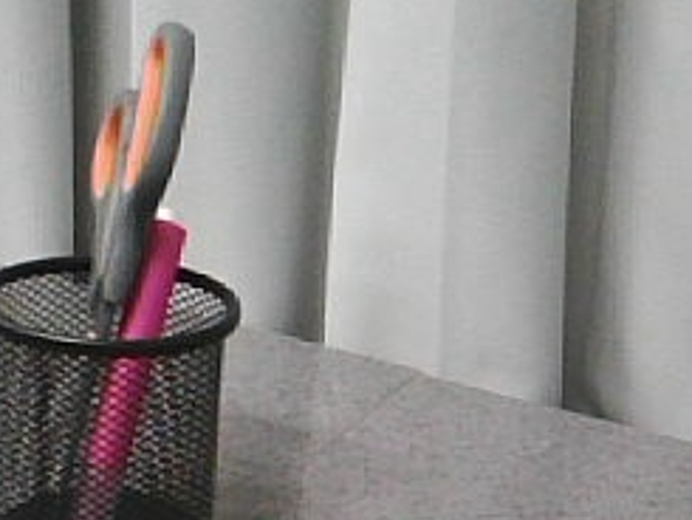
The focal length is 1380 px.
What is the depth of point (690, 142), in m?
0.649
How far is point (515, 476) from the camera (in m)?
0.598
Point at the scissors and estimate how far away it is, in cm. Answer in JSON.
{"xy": [139, 137], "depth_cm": 47.5}
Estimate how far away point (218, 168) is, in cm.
71.3
